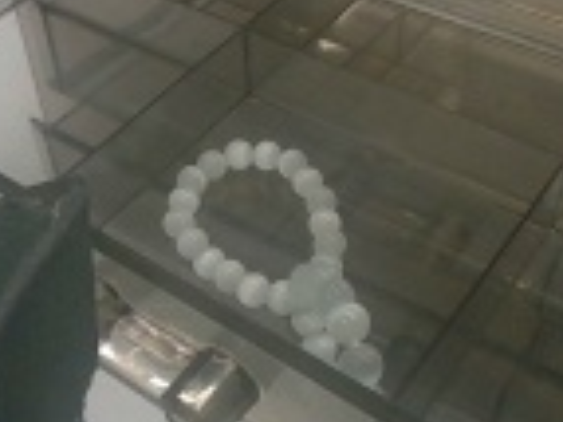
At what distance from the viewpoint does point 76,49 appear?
21.4cm

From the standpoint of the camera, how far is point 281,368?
11.5 cm

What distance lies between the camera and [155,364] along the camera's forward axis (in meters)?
0.127

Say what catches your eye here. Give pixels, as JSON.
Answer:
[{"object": "white bead bracelet", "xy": [269, 234]}, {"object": "small clear knob", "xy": [179, 372]}]

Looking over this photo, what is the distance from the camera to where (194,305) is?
0.121m

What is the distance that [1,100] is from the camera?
210 mm

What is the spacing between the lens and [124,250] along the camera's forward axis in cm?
12.6
